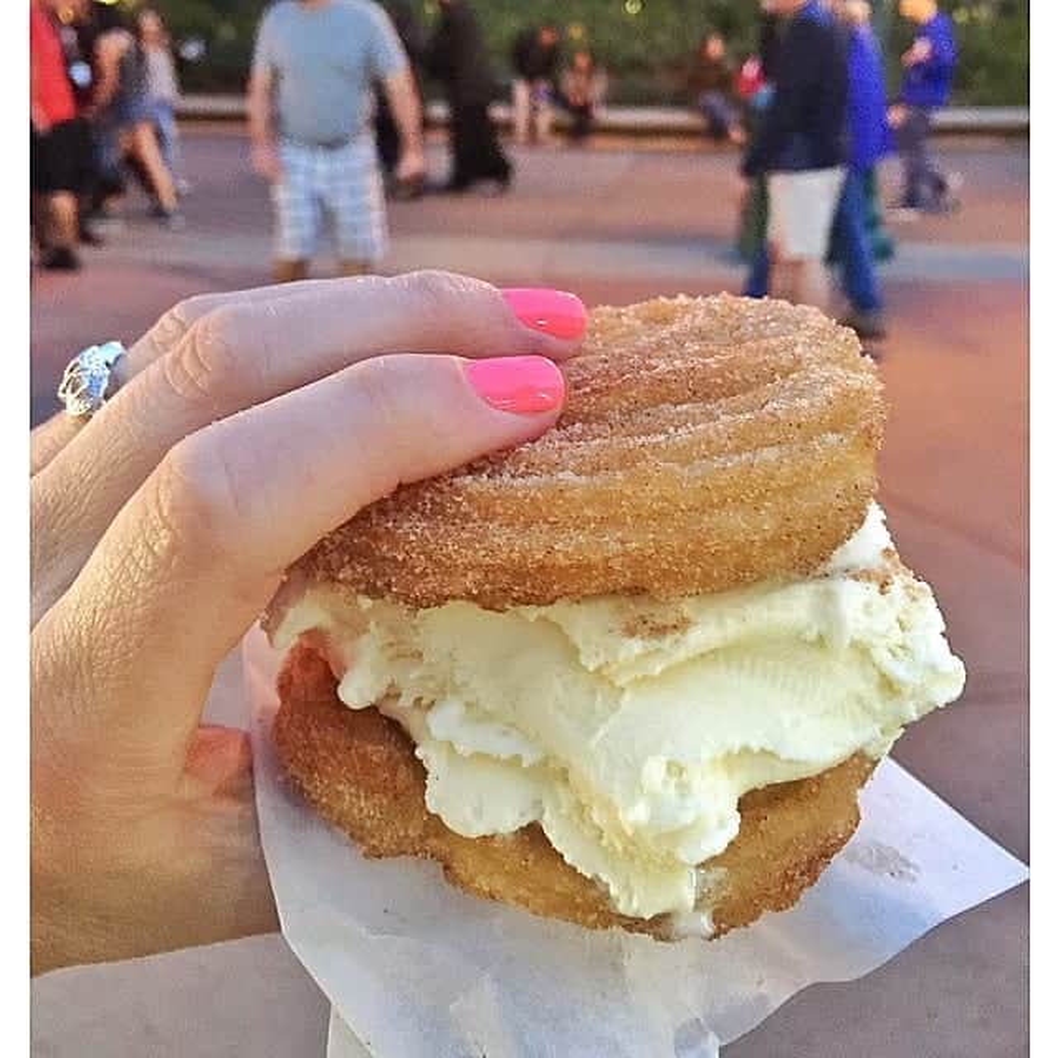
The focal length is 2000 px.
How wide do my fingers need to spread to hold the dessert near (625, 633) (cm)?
10.3 cm
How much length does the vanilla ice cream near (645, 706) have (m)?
0.095 m
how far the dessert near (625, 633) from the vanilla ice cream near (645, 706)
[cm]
1.2 cm
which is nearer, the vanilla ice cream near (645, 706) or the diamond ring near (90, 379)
The vanilla ice cream
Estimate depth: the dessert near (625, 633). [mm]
304 mm
